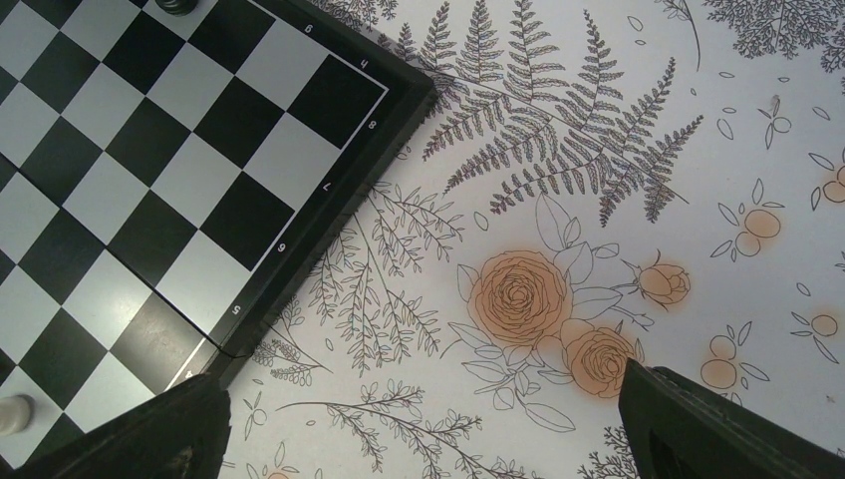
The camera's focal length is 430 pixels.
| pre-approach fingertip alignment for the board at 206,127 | 10.2 centimeters left and 3.7 centimeters up |
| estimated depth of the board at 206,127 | 19.0 centimeters |
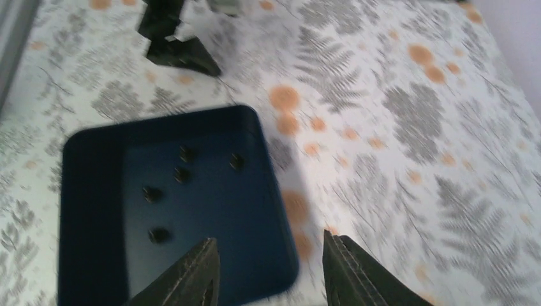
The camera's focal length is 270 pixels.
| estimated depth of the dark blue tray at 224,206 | 29.5 centimeters |
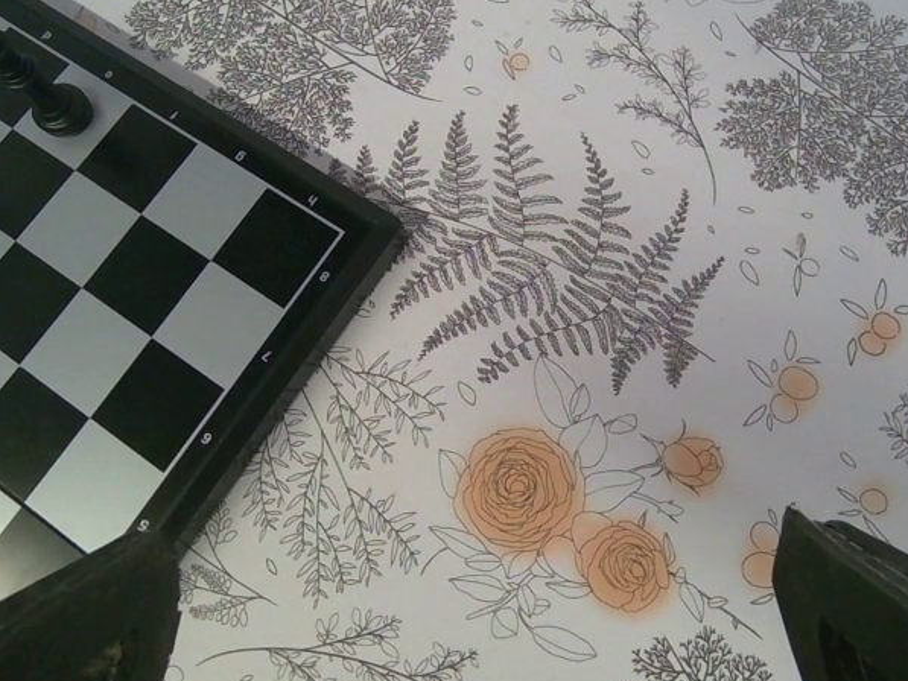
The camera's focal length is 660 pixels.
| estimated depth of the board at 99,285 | 21.9 centimeters |
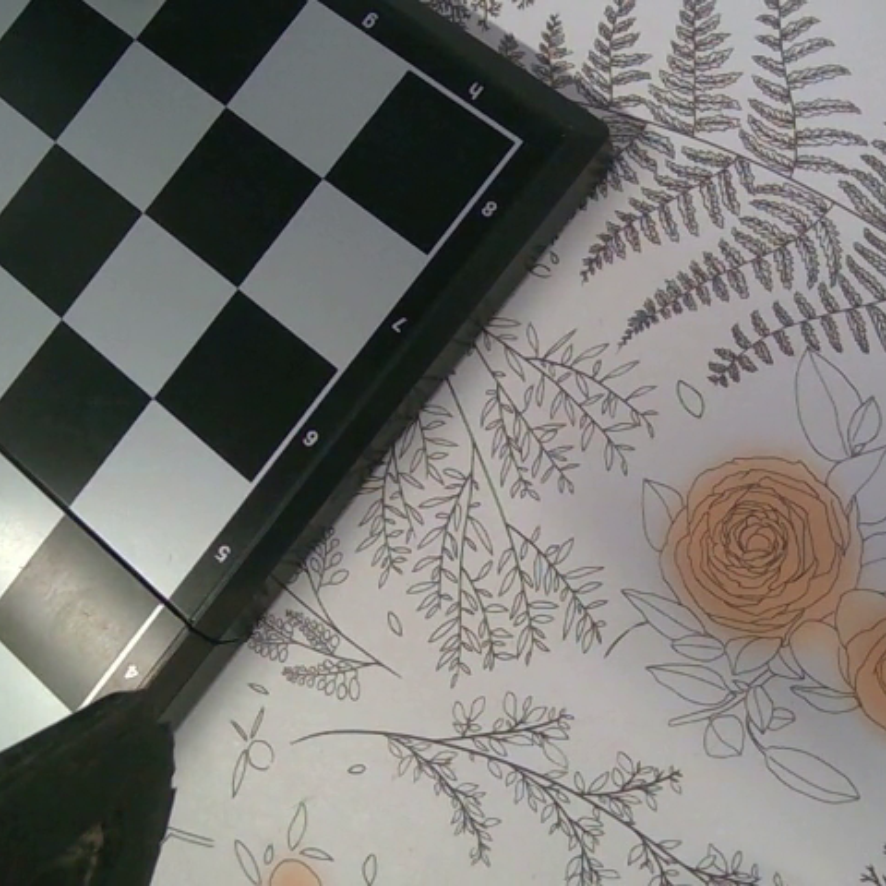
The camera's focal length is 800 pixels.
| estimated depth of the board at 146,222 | 18.4 centimeters |
